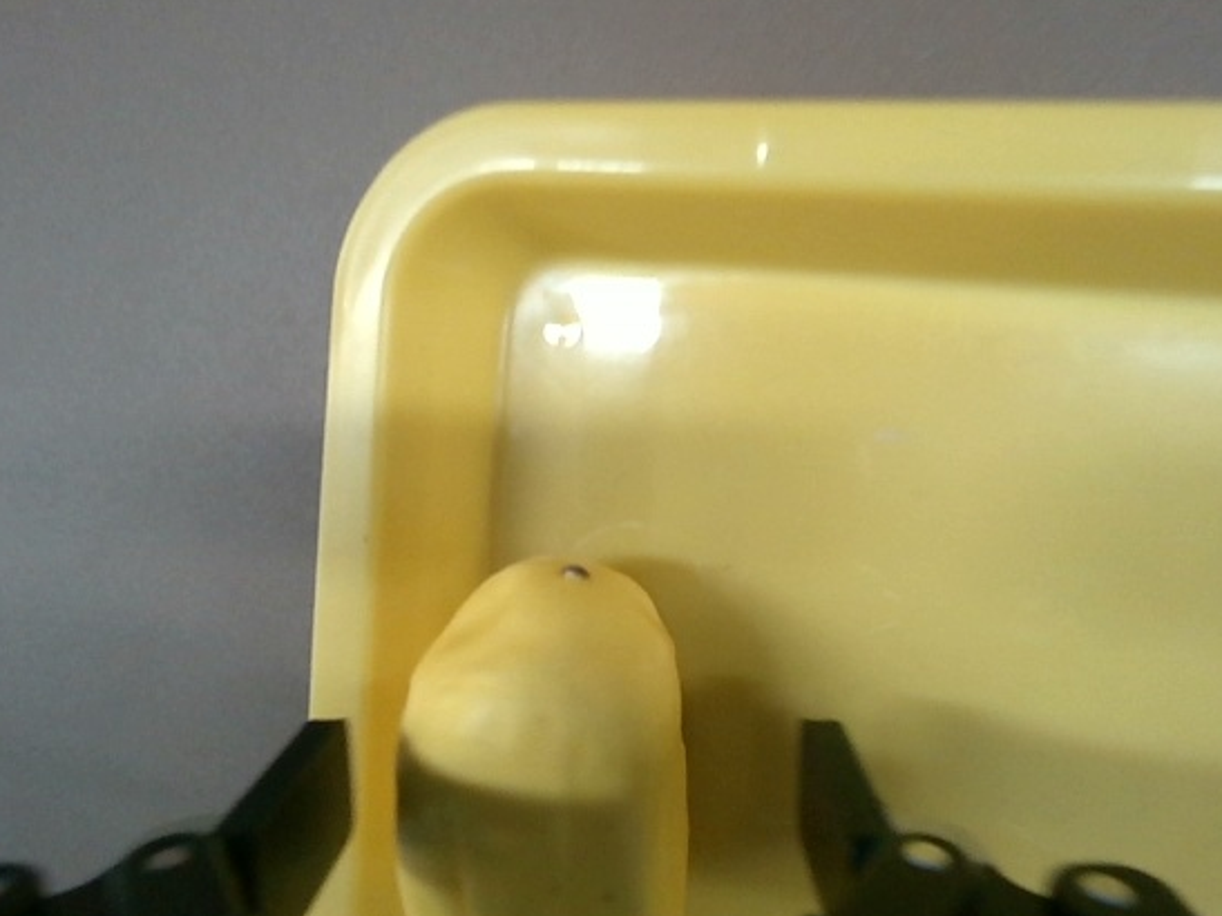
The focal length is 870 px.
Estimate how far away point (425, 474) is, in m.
0.20
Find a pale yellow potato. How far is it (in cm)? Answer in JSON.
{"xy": [546, 785], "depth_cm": 15.5}
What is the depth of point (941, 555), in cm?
17.8
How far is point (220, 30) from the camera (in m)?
0.22
